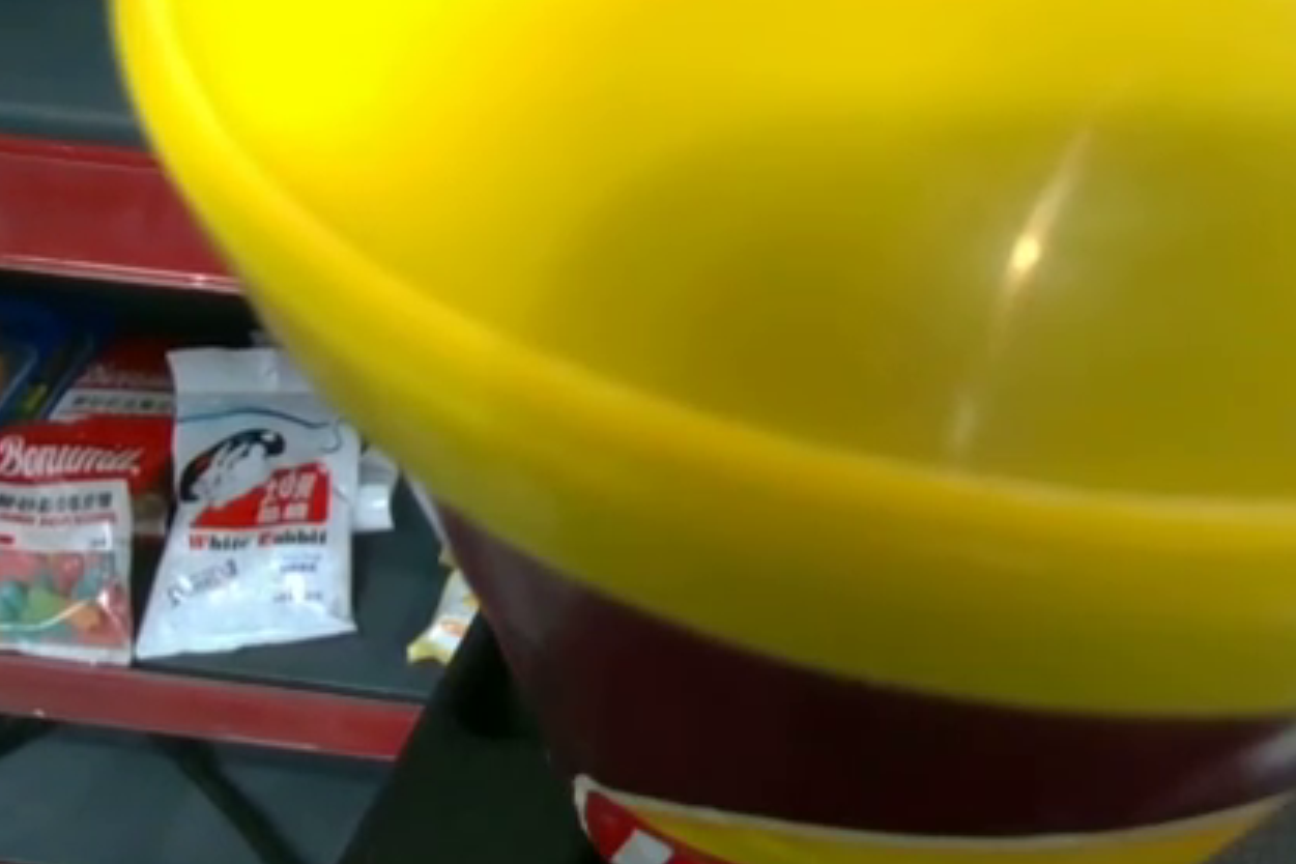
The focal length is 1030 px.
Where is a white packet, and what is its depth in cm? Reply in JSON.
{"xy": [250, 588], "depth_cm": 65.9}
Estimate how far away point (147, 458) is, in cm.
69.1
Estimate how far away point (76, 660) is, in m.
0.654
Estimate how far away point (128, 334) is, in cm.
80.5
